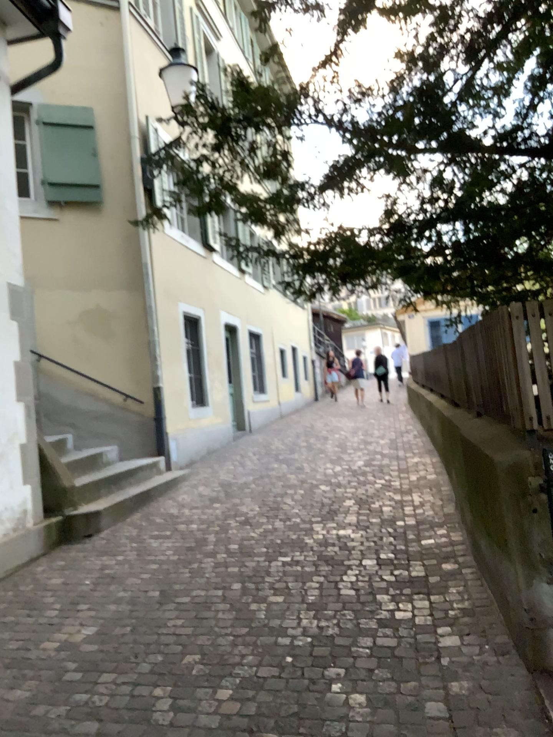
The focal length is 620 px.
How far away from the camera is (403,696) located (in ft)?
8.33

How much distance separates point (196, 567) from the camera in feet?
13.8

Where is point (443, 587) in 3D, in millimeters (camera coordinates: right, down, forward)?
(962, 1297, 3529)

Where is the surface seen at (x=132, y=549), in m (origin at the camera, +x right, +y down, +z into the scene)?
(-1.07, 1.42, 4.62)

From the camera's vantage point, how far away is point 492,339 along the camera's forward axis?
9.82 feet

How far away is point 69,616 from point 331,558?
1700mm

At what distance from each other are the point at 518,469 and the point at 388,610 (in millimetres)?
1177

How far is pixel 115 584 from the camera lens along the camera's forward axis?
3.98 m

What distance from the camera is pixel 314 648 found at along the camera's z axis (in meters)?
3.00

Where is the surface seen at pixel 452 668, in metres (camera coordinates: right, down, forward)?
(0.77, 1.34, 2.69)

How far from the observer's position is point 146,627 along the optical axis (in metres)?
3.35

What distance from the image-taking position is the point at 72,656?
10.1 ft

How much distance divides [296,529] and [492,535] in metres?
2.25

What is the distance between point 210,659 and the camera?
2955 mm

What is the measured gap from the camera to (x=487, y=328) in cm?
298
